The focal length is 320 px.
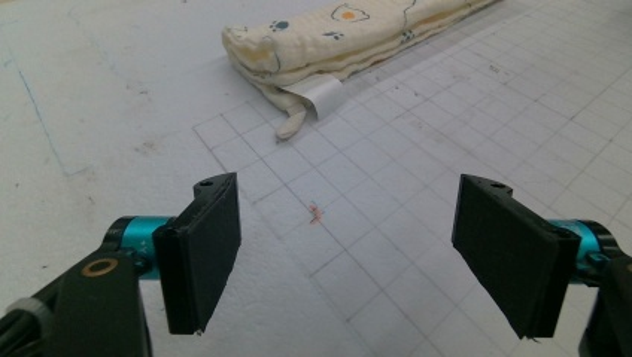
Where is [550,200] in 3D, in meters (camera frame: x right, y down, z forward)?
(0.124, 0.011, 0.170)

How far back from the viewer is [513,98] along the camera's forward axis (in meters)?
0.223

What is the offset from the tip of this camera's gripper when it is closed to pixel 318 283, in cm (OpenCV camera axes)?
(-0.9, 3.8, 2.6)

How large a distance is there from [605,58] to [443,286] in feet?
0.841

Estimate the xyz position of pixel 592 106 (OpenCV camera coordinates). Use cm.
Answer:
(19.0, -5.0, 22.0)

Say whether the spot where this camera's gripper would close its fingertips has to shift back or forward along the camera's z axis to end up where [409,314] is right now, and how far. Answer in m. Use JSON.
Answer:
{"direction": "forward", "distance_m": 0.019}

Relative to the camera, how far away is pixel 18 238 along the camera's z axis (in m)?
0.150

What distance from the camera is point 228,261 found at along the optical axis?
3.52 inches

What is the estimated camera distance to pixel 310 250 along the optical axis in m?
0.149

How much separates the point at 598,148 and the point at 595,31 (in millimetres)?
162

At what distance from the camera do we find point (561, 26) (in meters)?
0.292

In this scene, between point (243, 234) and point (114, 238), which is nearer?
point (114, 238)

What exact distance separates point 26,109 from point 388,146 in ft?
0.758

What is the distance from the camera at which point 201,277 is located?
0.240 feet

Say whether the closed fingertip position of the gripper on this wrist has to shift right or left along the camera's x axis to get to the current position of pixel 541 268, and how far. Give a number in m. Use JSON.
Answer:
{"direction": "right", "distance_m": 0.037}

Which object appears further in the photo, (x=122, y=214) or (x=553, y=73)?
(x=553, y=73)

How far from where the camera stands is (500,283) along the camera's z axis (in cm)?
8.0

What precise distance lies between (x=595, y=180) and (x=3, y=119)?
1.159 ft

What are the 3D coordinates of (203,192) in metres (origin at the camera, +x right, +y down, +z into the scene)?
(-0.031, 0.004, 0.089)

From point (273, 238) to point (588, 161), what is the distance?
18.7 cm

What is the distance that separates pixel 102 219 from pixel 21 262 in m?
0.034

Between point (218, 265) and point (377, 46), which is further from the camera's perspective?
point (377, 46)

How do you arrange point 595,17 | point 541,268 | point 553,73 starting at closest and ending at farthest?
point 541,268, point 553,73, point 595,17

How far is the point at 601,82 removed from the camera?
0.238m

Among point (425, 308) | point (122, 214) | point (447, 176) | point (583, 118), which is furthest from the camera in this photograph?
point (583, 118)

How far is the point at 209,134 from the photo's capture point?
0.640 feet

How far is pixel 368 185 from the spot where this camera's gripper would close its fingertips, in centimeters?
6.3
